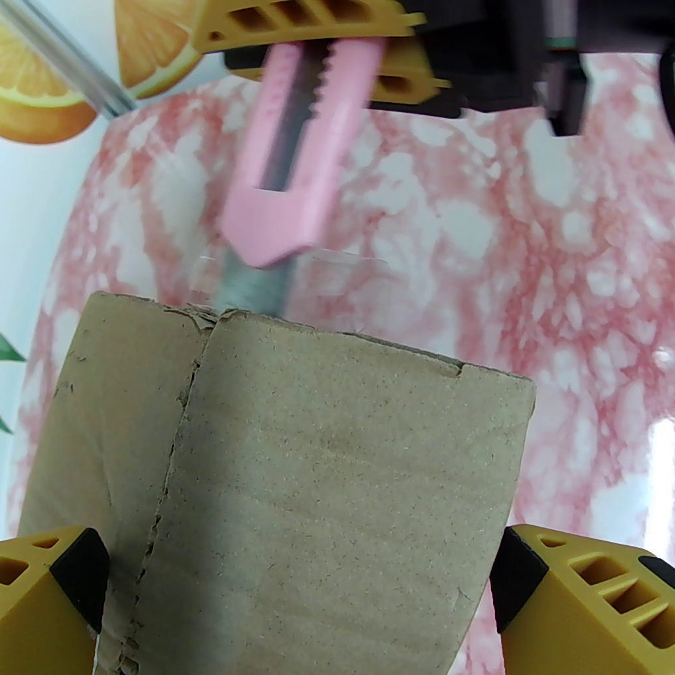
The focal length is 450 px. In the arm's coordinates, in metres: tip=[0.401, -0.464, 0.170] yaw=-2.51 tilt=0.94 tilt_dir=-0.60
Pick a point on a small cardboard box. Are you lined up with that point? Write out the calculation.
Small cardboard box: at (315, 461)
Spot straight below the gripper: (273, 545)
Gap right in the picture ≈ 0.015 m
Gap up in the picture ≈ 0.017 m
Picture right, in the arm's axes = (cos(yaw), sin(yaw)) = (cos(-2.51), sin(-2.51)) = (-0.807, -0.590)
Picture up, in the arm's axes = (-sin(yaw), cos(yaw)) = (0.590, -0.807)
Move = gap right · picture right + gap up · picture up = 0.015 · (-0.807, -0.590) + 0.017 · (0.590, -0.807) = (-0.002, -0.023) m
Goal = tip + move = (0.401, -0.464) + (-0.002, -0.023) = (0.399, -0.487) m
Distance to move = √((-0.002)² + (-0.023)²) = 0.023 m
Lined up (within 0.02 m)? 0.023 ≥ 0.02, so no
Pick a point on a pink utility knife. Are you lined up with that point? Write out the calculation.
Pink utility knife: at (294, 198)
Spot straight below the gripper: (273, 545)
Gap right in the picture ≈ 0.017 m
Gap up in the picture ≈ 0.068 m
Picture right, in the arm's axes = (cos(yaw), sin(yaw)) = (cos(-2.51), sin(-2.51)) = (-0.807, -0.590)
Picture up, in the arm's axes = (-sin(yaw), cos(yaw)) = (0.590, -0.807)
Move = gap right · picture right + gap up · picture up = 0.017 · (-0.807, -0.590) + 0.068 · (0.590, -0.807) = (0.026, -0.065) m
Goal = tip + move = (0.401, -0.464) + (0.026, -0.065) = (0.427, -0.529) m
Distance to move = √(0.026² + (-0.065)²) = 0.070 m
Lined up (within 0.02 m)? 0.070 ≥ 0.02, so no
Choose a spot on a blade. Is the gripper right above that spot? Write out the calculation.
Blade: at (256, 289)
Spot straight below the gripper: (273, 545)
Gap right in the picture ≈ 0.005 m (measured in the arm's xy plane; from this camera angle, the point appears left of the landing spot)
Gap up in the picture ≈ 0.054 m
Picture right, in the arm's axes = (cos(yaw), sin(yaw)) = (cos(-2.51), sin(-2.51)) = (-0.807, -0.590)
Picture up, in the arm's axes = (-sin(yaw), cos(yaw)) = (0.590, -0.807)
Move = gap right · picture right + gap up · picture up = 0.005 · (-0.807, -0.590) + 0.054 · (0.590, -0.807) = (0.028, -0.047) m
Goal = tip + move = (0.401, -0.464) + (0.028, -0.047) = (0.429, -0.511) m
Distance to move = √(0.028² + (-0.047)²) = 0.055 m
Lined up (within 0.02 m)? 0.055 ≥ 0.02, so no
